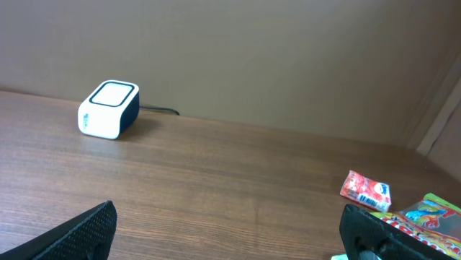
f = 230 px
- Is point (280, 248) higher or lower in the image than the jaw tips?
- lower
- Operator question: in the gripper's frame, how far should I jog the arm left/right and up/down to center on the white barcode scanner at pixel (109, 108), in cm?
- left: 23.8 centimetres; down: 8.4 centimetres
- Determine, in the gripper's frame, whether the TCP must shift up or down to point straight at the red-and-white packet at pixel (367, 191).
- down
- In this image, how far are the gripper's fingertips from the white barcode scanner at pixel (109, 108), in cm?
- 44.2 centimetres
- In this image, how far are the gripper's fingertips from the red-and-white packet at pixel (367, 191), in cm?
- 39.4 centimetres
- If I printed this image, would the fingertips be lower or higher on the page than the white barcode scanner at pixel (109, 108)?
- lower
